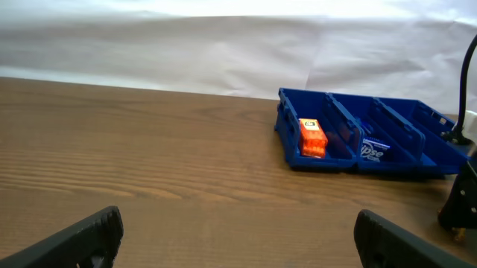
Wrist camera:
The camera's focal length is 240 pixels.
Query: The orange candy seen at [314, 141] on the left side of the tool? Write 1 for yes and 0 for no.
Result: 0
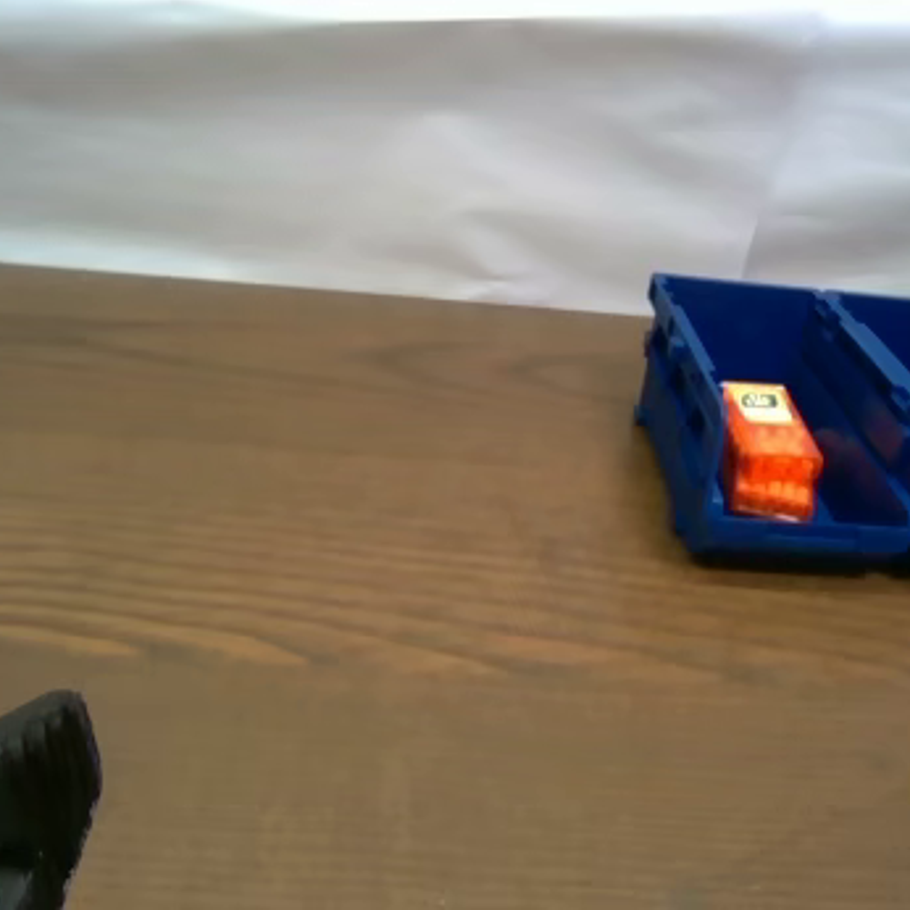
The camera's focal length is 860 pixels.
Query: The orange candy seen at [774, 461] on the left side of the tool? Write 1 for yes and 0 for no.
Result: 0
